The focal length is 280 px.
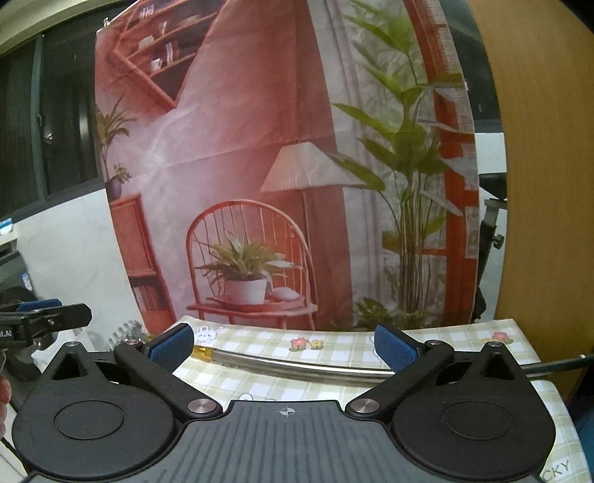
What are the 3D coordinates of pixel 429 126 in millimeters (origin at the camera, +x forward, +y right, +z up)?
(628, 395, 367)

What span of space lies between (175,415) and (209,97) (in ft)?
2.935

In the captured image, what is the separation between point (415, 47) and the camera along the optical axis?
53.9 centimetres

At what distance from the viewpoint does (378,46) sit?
0.564 metres

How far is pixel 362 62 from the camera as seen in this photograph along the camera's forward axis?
0.594 metres

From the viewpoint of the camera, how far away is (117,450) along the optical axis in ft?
0.122

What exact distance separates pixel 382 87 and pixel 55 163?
1.849 m

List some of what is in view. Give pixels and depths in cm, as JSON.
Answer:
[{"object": "rod", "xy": [297, 366], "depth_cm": 53.9}]

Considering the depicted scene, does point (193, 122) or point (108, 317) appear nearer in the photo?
point (193, 122)

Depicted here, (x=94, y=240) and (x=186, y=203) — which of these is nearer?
(x=186, y=203)

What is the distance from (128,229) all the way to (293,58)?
2.818ft

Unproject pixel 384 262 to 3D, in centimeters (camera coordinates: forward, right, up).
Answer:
(79.7, 29.6, -0.5)

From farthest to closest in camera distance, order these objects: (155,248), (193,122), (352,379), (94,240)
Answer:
(94,240)
(155,248)
(193,122)
(352,379)

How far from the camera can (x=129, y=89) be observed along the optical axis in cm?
78.5

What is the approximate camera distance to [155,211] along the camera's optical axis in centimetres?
92.3

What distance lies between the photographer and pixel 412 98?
60.7cm

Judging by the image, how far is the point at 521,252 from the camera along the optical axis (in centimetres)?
48.5

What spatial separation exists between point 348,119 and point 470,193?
0.413 meters
